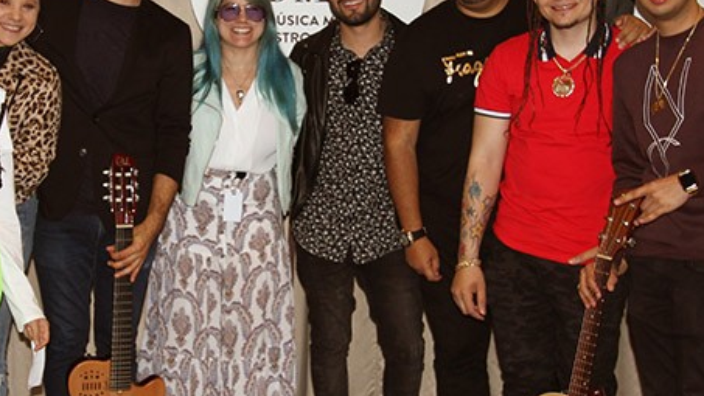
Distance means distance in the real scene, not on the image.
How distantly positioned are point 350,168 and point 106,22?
93 cm

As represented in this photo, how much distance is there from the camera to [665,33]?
3.31 m

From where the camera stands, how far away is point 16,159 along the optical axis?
12.0 feet

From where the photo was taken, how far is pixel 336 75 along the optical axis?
3943 millimetres

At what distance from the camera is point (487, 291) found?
3.73 meters

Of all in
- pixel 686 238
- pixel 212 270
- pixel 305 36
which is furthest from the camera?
pixel 305 36

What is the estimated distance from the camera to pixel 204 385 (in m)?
3.92

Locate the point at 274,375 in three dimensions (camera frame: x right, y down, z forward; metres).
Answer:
(-0.26, 0.59, 3.95)

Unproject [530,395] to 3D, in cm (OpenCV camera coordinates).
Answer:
(55, 61, 372)

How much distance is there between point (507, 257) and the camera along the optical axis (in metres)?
3.64

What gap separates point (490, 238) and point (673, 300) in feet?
2.26

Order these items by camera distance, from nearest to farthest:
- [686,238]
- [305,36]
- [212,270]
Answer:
[686,238], [212,270], [305,36]

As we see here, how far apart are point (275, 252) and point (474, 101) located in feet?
2.68

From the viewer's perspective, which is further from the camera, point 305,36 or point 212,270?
point 305,36

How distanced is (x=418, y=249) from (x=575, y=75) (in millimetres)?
768

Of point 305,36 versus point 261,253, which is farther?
point 305,36

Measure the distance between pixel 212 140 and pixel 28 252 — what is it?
0.71m

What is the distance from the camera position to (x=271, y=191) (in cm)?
390

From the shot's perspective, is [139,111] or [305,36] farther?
[305,36]

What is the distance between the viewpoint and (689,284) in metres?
3.27

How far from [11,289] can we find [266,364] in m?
0.98

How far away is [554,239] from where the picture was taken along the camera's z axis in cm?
354

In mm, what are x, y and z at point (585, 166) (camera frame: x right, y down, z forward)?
(685, -92, 3515)
